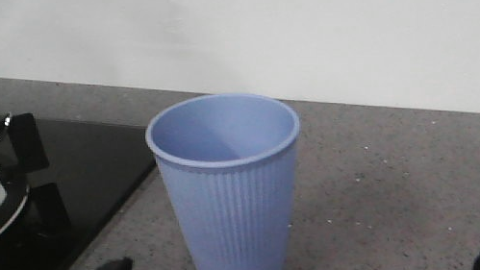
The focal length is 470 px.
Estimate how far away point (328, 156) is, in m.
0.43
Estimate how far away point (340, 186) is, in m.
0.39
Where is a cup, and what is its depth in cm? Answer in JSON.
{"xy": [223, 148], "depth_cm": 29.5}
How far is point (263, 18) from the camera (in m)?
0.50
